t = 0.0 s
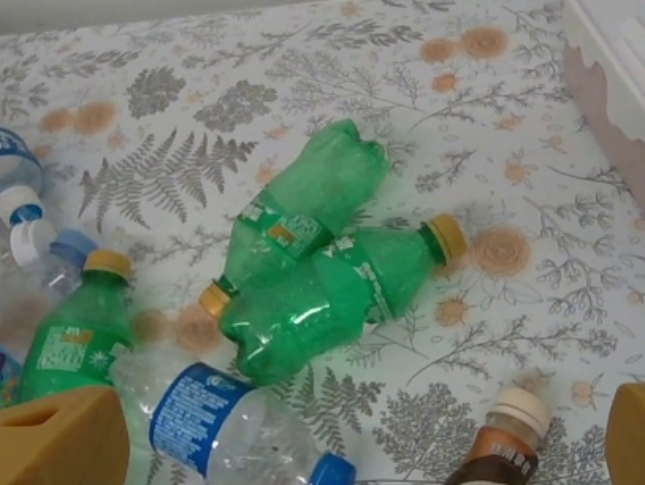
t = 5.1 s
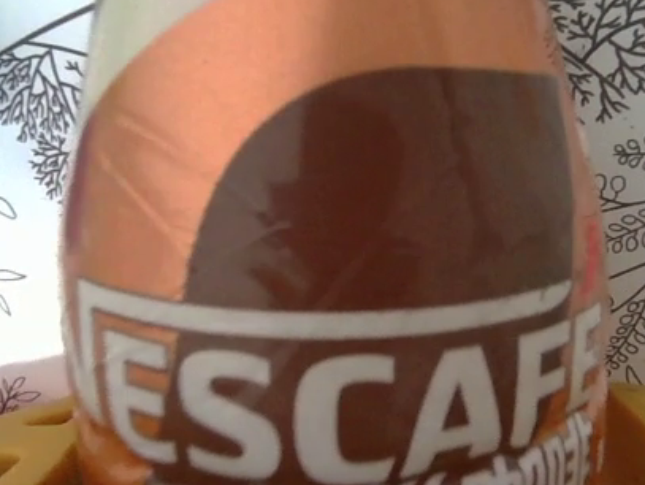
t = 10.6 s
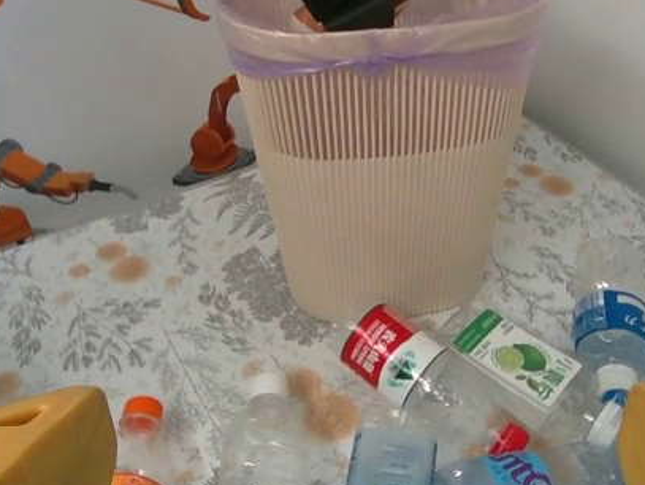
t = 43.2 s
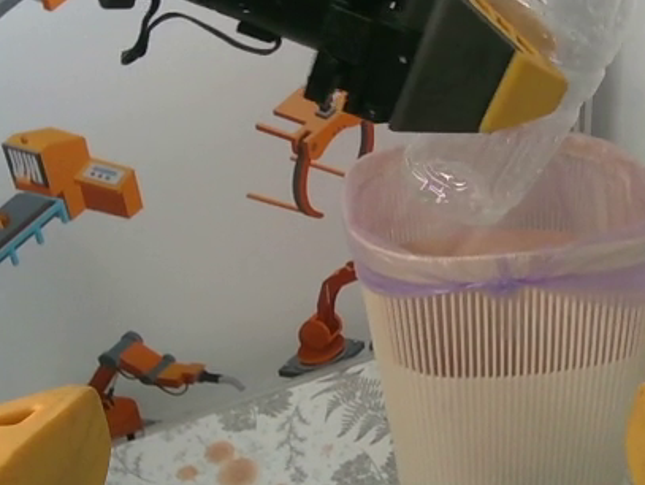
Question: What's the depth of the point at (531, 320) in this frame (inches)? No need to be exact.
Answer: ~16 inches

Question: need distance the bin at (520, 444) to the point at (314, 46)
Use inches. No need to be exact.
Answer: ~14 inches

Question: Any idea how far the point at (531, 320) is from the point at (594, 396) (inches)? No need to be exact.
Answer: ~4 inches

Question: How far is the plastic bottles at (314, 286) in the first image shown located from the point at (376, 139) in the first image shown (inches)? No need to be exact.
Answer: ~6 inches

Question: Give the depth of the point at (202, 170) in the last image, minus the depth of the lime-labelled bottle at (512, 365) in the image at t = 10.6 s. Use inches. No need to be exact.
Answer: 8 inches

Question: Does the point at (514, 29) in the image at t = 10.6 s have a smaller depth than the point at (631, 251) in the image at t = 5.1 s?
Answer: no

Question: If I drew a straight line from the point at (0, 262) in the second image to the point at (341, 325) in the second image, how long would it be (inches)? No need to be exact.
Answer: ~4 inches

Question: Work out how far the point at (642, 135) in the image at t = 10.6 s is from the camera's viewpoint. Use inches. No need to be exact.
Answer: ~29 inches

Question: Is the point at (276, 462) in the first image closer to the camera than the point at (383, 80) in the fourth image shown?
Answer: no

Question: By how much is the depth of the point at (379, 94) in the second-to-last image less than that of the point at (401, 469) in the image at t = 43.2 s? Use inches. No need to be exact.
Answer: 5 inches

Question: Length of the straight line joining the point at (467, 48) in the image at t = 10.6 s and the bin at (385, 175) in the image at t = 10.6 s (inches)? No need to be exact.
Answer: ~4 inches

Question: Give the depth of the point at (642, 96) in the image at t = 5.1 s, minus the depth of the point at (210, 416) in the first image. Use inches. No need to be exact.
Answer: -11 inches

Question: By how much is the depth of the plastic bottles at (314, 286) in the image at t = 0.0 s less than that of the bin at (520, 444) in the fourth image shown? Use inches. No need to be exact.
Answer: 4 inches

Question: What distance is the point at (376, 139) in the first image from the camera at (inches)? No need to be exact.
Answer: ~19 inches

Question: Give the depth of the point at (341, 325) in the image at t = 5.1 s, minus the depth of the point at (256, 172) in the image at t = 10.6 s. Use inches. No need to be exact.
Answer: -29 inches

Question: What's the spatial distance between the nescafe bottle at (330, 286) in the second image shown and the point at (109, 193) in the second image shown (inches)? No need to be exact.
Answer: ~1 inch

